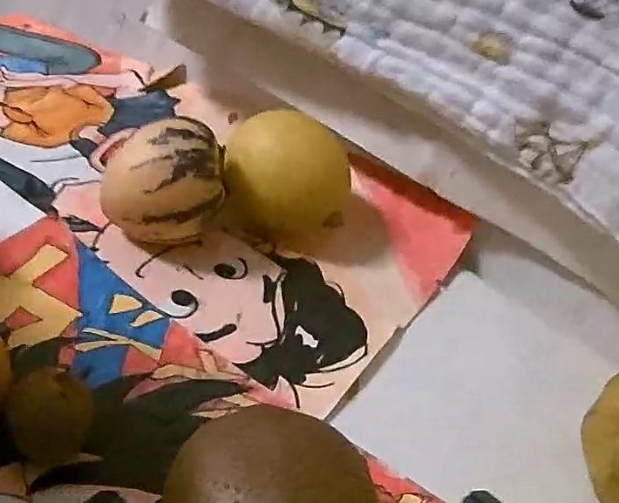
z offset point (240, 136) from point (239, 424) = 131 millimeters
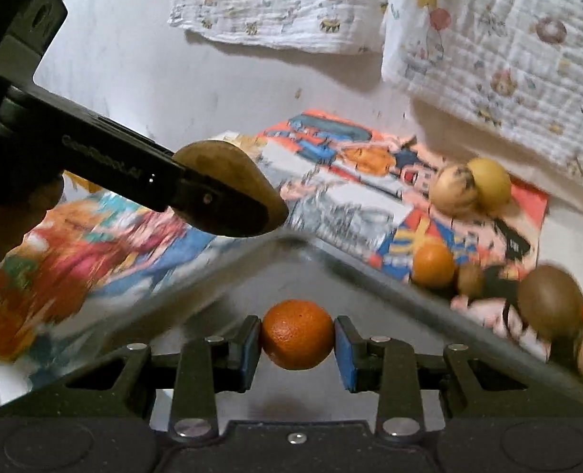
z offset point (301, 233) from point (61, 111) = 184 millimeters
